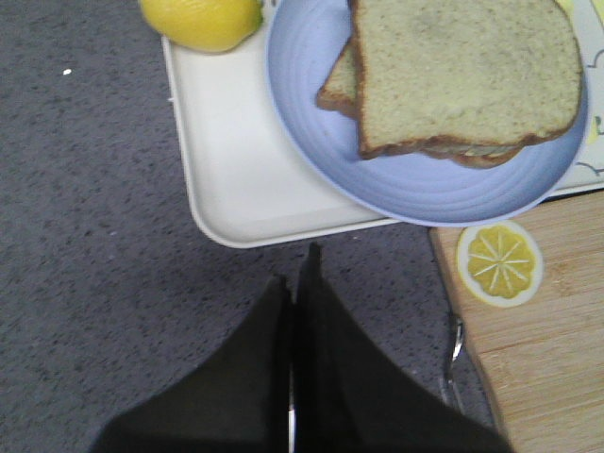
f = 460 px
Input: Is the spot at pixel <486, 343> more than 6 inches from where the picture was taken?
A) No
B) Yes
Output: B
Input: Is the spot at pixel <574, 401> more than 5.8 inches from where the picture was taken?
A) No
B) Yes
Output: B
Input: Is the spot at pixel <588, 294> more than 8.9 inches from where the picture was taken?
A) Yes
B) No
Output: A
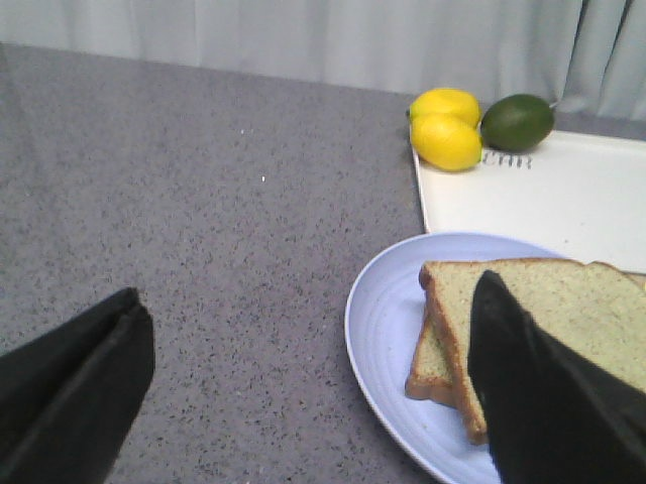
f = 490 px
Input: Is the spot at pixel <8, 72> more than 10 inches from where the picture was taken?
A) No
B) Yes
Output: B
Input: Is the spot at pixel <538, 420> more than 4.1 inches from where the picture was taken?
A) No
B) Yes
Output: A
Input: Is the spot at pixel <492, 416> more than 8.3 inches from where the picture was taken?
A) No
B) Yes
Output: A
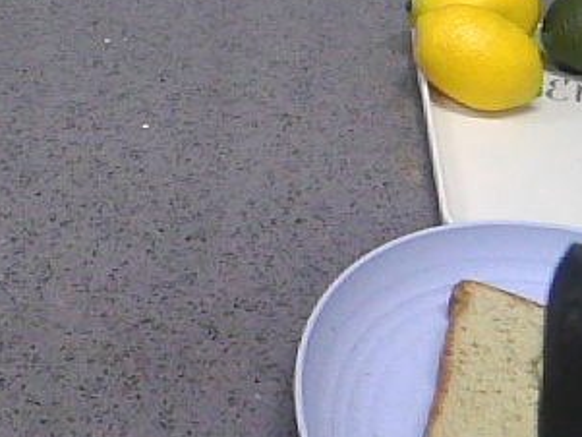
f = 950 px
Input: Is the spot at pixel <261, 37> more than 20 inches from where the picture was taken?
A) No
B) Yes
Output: B
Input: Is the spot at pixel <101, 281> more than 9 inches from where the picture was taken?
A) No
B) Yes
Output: B
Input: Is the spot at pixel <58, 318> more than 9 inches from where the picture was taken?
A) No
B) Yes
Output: B
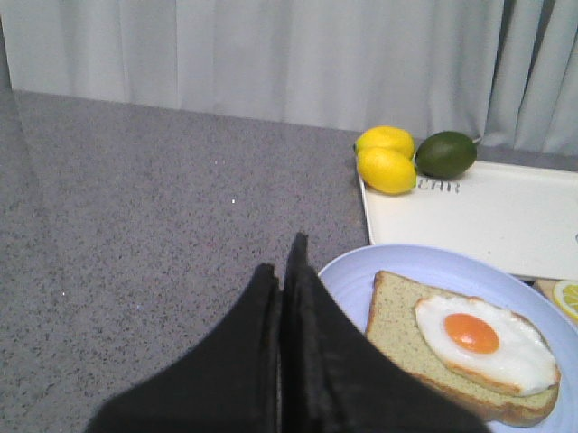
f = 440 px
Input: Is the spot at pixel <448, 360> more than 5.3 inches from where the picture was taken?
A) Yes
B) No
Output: A
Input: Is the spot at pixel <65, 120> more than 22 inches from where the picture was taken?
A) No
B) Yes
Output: B
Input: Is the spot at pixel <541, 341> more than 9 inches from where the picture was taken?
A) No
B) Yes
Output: B
